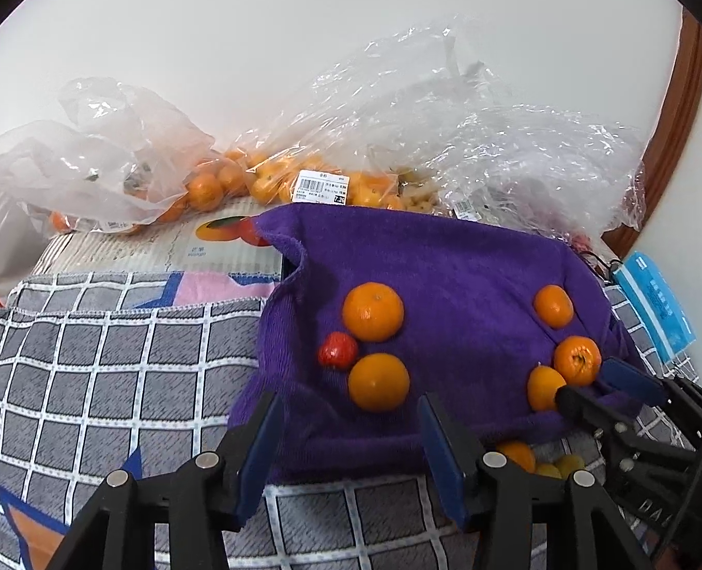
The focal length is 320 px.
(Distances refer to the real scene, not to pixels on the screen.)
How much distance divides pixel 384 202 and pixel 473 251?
4.06 inches

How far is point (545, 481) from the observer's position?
2.45 inches

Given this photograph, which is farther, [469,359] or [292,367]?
[469,359]

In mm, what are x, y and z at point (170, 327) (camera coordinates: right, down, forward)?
(-127, 27, 196)

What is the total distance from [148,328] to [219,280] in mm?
68

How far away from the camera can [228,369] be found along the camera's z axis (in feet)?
0.579

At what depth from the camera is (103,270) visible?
218 millimetres

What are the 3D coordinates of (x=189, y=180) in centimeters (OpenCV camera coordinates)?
(-16.5, -11.2, 28.7)

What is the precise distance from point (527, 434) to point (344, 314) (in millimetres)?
141

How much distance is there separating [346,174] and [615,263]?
1.445 feet

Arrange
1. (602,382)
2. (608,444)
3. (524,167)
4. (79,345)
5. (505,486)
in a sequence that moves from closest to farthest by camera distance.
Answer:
(505,486), (608,444), (79,345), (602,382), (524,167)

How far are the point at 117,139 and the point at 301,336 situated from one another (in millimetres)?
190

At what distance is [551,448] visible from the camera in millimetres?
175

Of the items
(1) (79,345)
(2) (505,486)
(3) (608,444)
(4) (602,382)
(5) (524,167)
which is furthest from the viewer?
(5) (524,167)

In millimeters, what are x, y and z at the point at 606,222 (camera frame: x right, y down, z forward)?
(440, -123, 414)

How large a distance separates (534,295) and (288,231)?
23.0cm

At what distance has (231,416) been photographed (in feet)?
0.415

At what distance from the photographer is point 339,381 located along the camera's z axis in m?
0.185

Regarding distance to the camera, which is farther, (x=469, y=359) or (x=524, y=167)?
(x=524, y=167)

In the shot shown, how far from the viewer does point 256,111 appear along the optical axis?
1.077 ft

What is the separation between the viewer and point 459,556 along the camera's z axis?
11.8cm

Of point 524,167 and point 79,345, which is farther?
point 524,167

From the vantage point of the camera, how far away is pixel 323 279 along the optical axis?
0.247 m
